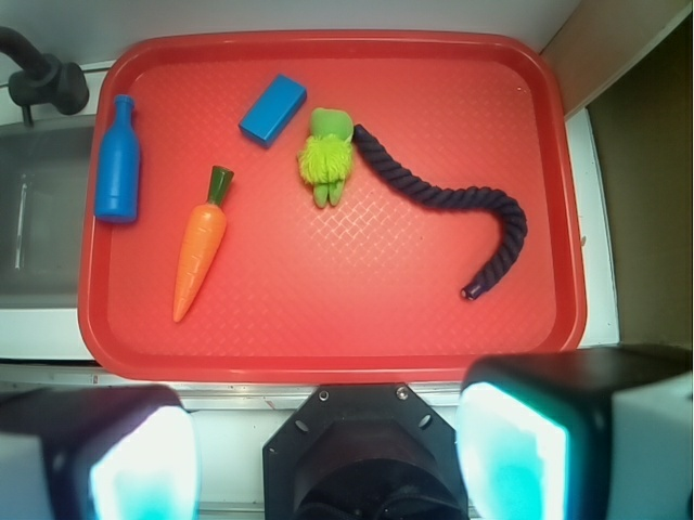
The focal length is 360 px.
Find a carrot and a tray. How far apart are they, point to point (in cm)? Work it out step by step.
Carrot: at (200, 247), depth ≈ 28.9 cm
Tray: at (325, 353), depth ≈ 29.9 cm
Gap across the image ≈ 13.5 cm
Depth gap = 29.9 − 28.9 = 1.0 cm
Total distance = √(gap across the image² + depth gap²) = √(13.5² + 1.0²) = 13.5 cm
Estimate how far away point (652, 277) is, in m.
0.278
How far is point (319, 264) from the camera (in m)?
0.308
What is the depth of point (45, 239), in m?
0.311
